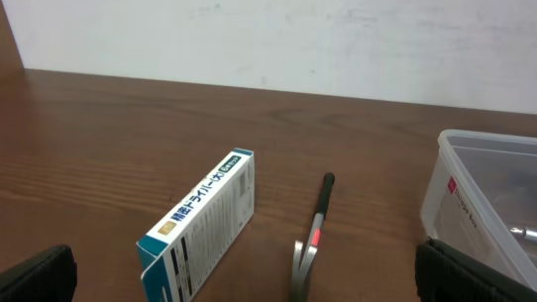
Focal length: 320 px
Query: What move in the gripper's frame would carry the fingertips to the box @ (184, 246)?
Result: Left by 0.049m / down by 0.092m / forward by 0.101m
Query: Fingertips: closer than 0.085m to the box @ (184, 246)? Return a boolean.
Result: False
